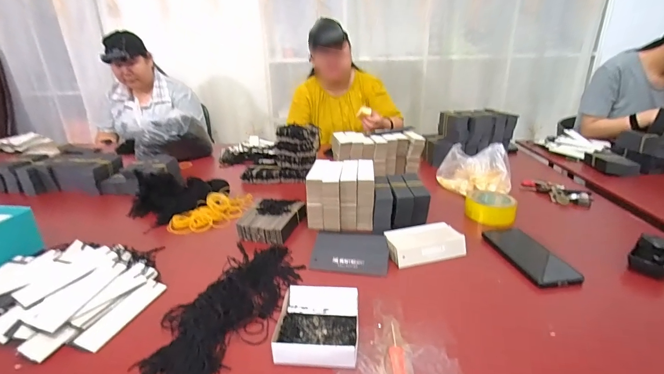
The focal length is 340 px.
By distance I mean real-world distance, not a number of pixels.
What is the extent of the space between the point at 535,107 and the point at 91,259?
2028 millimetres

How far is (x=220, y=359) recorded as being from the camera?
39.8cm

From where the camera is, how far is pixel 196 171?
111.5 cm

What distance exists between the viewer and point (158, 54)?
6.031 feet

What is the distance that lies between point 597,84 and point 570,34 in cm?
44.7

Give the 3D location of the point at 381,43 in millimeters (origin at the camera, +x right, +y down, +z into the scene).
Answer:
(266, -770, 1836)

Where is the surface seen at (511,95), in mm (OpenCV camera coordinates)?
(973, -497, 1861)

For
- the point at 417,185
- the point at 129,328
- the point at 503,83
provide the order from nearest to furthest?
1. the point at 129,328
2. the point at 417,185
3. the point at 503,83

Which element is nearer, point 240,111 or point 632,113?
point 632,113

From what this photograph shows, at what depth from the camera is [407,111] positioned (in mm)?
2003

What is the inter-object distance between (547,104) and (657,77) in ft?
1.78

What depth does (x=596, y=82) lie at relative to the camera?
1.37m

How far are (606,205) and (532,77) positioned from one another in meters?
1.26

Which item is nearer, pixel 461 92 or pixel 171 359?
pixel 171 359

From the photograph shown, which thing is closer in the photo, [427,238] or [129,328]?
[129,328]

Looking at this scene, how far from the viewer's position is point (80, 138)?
6.703 feet

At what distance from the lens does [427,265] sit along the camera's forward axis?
568 millimetres

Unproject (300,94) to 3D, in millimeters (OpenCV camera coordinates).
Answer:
(-144, -415, 1543)

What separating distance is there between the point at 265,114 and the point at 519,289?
1.72 m

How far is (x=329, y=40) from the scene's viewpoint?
1369mm

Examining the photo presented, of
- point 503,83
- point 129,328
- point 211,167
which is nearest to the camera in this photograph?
point 129,328

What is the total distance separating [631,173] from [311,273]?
2.842ft

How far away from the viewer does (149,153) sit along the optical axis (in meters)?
1.11
